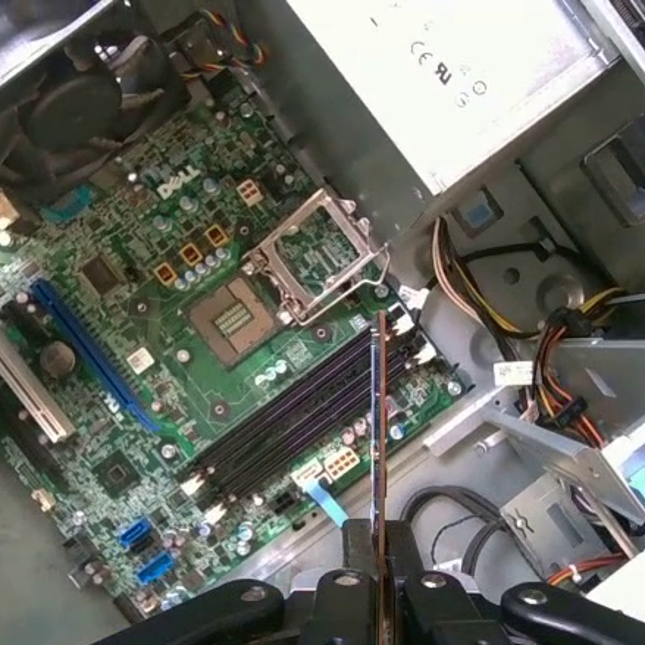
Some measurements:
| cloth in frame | no |
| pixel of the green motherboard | 147,368 |
